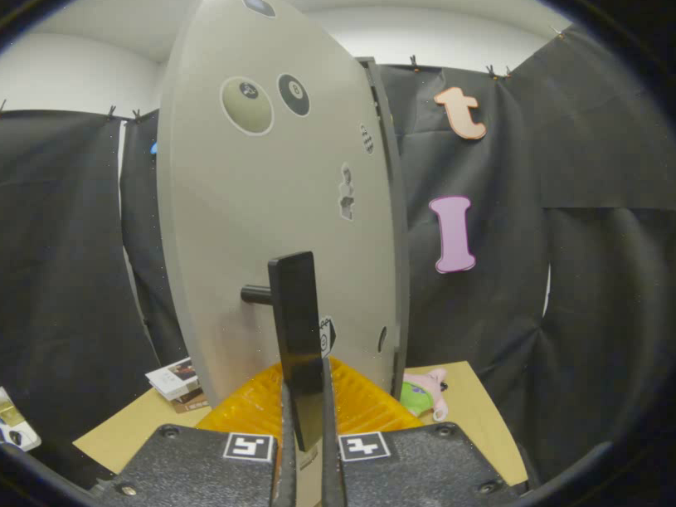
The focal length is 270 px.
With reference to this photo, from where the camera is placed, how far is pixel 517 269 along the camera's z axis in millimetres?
798

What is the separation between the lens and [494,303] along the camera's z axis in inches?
32.18

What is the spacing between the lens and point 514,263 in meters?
0.80

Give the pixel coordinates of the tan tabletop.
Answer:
[129,440]

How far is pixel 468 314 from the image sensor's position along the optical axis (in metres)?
0.83

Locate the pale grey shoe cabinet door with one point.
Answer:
(262, 203)

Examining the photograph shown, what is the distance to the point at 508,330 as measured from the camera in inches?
32.28
